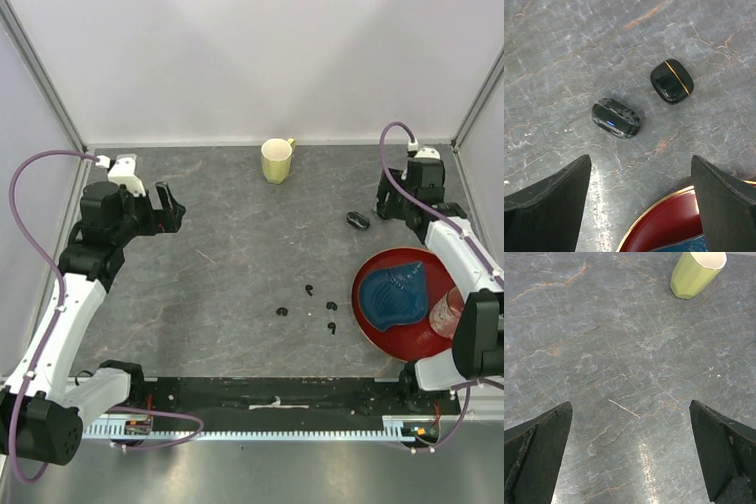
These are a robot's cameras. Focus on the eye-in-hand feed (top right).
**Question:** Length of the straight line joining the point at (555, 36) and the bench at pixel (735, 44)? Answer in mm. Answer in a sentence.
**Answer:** The distance from the point at (555, 36) to the bench at pixel (735, 44) is 247 millimetres.

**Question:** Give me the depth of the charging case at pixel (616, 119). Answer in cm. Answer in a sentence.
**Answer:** The charging case at pixel (616, 119) has a depth from the camera of 27.6 centimetres.

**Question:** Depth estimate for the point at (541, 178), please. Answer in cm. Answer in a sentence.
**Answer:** Seen from the camera, the point at (541, 178) lies at a depth of 31.8 centimetres.

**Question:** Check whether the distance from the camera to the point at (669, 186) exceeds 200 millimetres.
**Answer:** yes

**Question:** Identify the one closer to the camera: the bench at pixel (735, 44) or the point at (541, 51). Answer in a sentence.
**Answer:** When the bench at pixel (735, 44) and the point at (541, 51) are compared by distance to the camera, the closer is the bench at pixel (735, 44).

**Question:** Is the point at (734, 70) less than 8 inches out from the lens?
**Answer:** no

